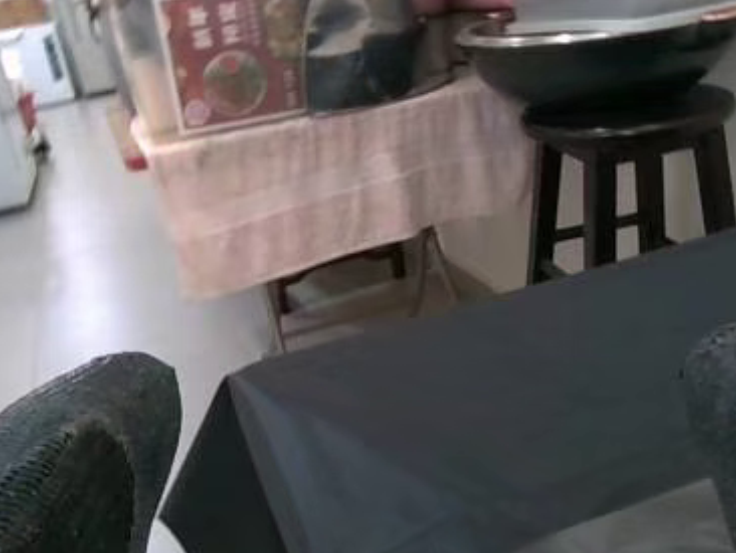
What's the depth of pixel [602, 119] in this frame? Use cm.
About 96.4 centimetres
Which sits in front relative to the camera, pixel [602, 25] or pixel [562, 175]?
Pixel [602, 25]
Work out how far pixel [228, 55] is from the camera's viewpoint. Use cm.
About 109.5 centimetres
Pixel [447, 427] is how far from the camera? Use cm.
About 38.4 centimetres
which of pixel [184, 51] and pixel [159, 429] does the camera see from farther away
Pixel [184, 51]
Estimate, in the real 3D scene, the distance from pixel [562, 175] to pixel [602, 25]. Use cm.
About 29.3 centimetres
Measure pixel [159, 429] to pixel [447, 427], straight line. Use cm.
About 30.1 centimetres
